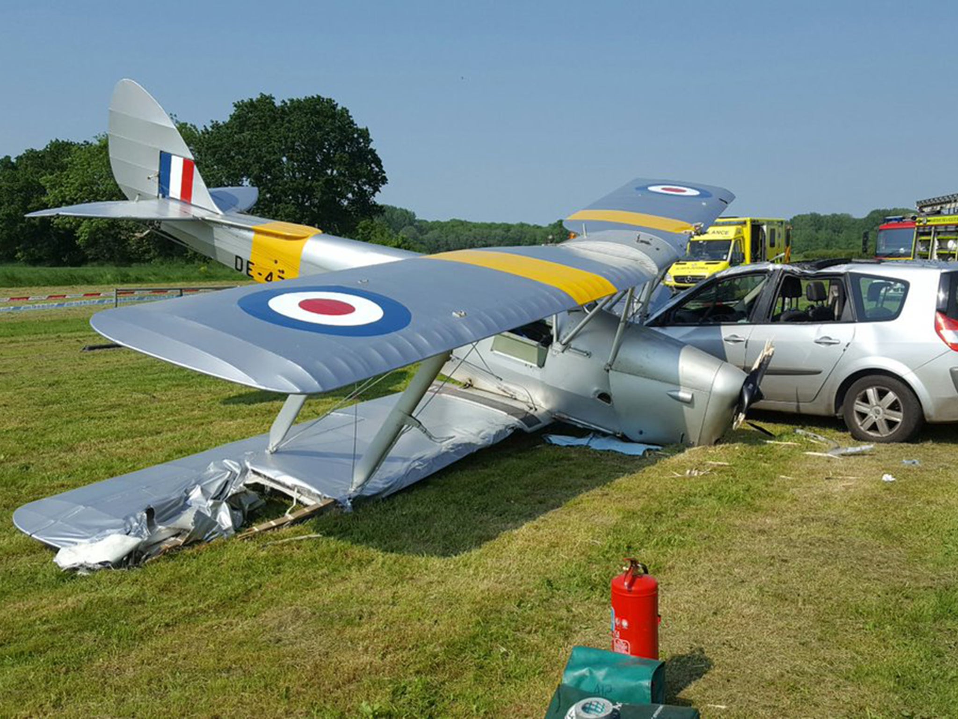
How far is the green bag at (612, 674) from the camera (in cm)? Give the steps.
Opposite edges: (565, 666), (664, 686)
Actual size ≈ 37.8 cm
Apparent size = √((664 - 565)² + (686 - 666)²) = 101 px
Focal length ≈ 830 px
Distance = focal length × actual size / apparent size = 830 × 37.8 / 101 = 310.6 cm
